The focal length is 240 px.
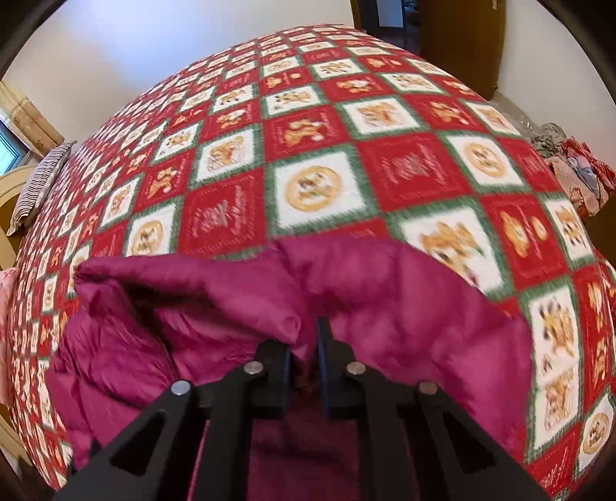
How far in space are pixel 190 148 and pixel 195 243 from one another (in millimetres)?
166

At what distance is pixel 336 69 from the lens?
0.972ft

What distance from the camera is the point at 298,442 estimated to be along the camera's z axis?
0.104 m

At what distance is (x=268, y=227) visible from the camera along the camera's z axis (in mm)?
189

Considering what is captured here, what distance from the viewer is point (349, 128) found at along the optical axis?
22.0 cm

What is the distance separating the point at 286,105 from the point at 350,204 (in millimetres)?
194

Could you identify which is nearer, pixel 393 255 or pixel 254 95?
pixel 393 255

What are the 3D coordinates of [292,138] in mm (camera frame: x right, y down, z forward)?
(-10, -135, 231)

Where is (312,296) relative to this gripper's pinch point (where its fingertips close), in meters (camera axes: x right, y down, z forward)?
(0.005, -0.017, 0.009)

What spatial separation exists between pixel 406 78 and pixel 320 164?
24.9 cm

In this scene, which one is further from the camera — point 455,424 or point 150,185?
point 150,185

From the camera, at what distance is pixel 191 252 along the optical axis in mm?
198

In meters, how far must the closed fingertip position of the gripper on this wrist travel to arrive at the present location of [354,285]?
0.038

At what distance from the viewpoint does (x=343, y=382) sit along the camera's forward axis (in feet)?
0.233

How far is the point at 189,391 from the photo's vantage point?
6.2 cm

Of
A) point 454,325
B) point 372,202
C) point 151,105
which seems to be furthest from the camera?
point 151,105

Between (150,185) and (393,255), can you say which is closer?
(393,255)

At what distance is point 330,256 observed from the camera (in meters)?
0.148

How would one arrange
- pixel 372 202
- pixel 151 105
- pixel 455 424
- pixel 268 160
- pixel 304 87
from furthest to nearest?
pixel 151 105, pixel 304 87, pixel 268 160, pixel 372 202, pixel 455 424

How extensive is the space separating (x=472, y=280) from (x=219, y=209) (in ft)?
0.724

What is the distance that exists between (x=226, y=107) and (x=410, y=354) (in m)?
0.402

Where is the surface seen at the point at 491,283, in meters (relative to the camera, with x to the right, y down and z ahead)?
(0.138, 0.015, 0.129)

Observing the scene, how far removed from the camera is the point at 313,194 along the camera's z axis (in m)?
0.192

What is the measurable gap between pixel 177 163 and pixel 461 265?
0.333 m

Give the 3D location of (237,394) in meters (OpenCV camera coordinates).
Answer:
(-0.020, 0.040, 0.063)

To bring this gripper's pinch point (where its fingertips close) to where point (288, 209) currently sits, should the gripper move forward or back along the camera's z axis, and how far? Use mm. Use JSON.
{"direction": "forward", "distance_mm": 63}

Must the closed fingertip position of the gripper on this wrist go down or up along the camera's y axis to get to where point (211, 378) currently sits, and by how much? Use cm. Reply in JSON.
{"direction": "down", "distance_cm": 3.6}
